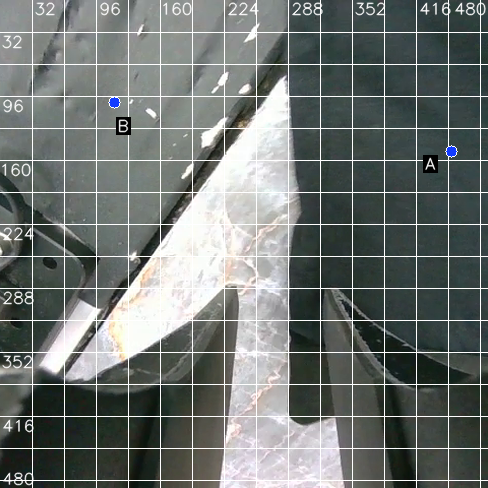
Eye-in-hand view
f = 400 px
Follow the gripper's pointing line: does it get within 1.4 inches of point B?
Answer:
No.
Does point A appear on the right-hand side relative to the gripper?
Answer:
Yes.
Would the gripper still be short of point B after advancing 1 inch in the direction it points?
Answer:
Yes.
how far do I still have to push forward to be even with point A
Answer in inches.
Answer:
Looks like 1.1 inches.
